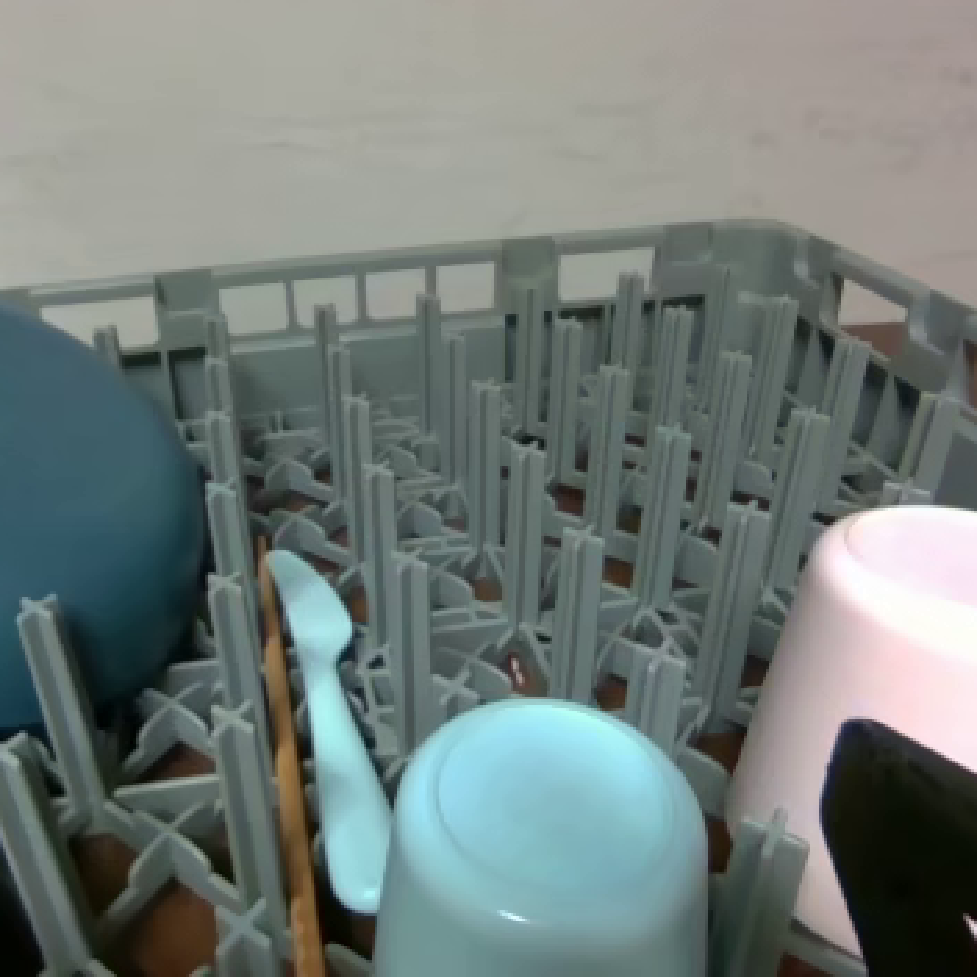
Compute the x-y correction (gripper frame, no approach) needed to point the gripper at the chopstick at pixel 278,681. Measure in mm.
left: 32; down: 130
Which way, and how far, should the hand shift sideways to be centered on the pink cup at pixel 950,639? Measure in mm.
right: 114
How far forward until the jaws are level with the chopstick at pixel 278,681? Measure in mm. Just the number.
190
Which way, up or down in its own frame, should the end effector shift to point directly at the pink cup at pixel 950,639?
down
